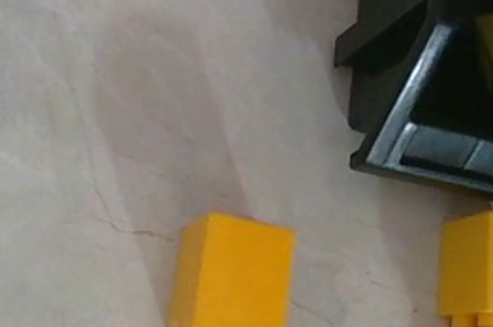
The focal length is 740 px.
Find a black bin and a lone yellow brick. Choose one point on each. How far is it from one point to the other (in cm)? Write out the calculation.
Black bin: at (409, 8), depth ≈ 25.8 cm
Lone yellow brick: at (232, 280), depth ≈ 24.1 cm
Offset across the image ≈ 11.0 cm
Depth offset = 25.8 - 24.1 = 1.7 cm
Distance = √(offset across the image² + depth offset²) = √(11.0² + 1.7²) = 11.1 cm
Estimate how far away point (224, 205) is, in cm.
28.2
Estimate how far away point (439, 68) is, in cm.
26.5
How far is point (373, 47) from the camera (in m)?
0.290
